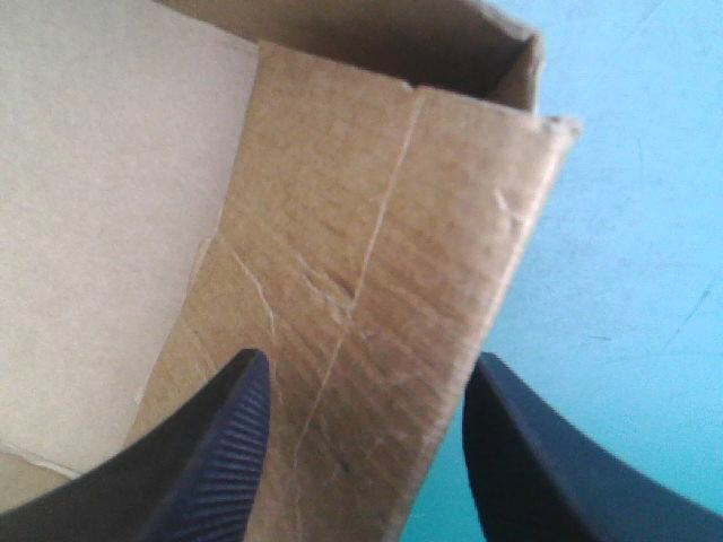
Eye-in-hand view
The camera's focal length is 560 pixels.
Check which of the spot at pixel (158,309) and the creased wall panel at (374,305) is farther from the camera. spot at pixel (158,309)
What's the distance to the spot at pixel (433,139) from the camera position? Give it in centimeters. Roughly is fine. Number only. 10
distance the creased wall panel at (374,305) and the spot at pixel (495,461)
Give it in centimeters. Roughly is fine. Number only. 4
